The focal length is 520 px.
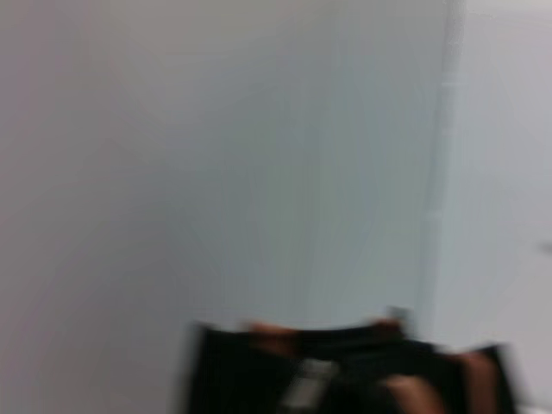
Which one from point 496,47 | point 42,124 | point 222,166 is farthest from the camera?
point 496,47

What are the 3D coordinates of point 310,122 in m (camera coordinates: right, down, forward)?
(0.052, -0.112, 0.683)

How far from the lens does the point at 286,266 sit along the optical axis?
2.282 feet

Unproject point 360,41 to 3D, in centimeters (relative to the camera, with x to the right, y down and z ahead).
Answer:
(12.2, -22.5, 71.0)

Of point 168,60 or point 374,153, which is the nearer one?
point 168,60

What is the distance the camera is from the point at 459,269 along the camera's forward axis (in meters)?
0.870

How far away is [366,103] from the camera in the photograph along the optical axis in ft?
2.391

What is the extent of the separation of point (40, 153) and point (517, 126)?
72.0 centimetres

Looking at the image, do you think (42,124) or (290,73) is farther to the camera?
(290,73)

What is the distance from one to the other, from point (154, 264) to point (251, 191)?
0.498ft

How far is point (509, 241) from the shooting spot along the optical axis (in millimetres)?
890

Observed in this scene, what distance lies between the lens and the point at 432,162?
0.816m

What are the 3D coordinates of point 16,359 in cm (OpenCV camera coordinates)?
(-23.4, 13.9, 49.0)

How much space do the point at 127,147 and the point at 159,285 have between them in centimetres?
16.0

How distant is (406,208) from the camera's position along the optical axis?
804 millimetres

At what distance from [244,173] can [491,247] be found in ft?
1.585

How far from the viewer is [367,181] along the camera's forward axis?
0.754m

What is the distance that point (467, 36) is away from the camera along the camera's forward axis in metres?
0.793

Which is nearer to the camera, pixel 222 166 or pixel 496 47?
pixel 222 166

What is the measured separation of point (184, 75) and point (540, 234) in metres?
0.663

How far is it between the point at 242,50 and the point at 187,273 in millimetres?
262

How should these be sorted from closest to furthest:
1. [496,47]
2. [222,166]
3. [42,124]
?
[42,124]
[222,166]
[496,47]

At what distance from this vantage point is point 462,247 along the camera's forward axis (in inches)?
34.12
